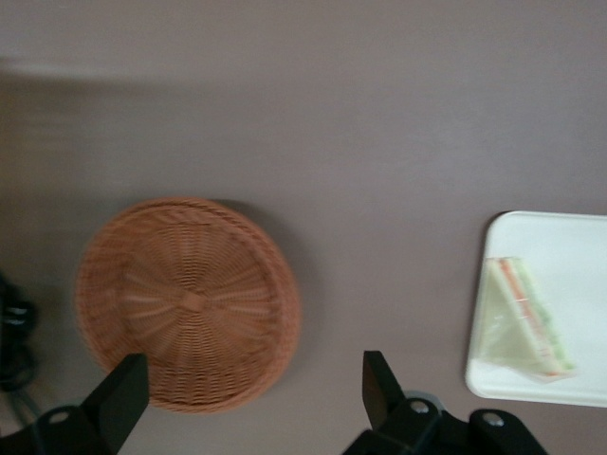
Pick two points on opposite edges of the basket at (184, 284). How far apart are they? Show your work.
Physical span ≈ 28.9 cm
Edge pixels: (96, 236), (283, 371)
Apparent span = sqrt((283 - 96)^2 + (371 - 236)^2) = 231 px
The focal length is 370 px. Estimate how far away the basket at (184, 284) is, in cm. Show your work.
Distance from the camera = focal length * physical span / apparent span = 370 * 28.9 / 231 = 46.3 cm
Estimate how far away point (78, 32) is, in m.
0.469
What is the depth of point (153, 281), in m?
0.507
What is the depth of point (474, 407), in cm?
52.7
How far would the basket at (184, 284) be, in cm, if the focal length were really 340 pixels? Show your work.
Distance from the camera = focal length * physical span / apparent span = 340 * 28.9 / 231 = 42.5 cm
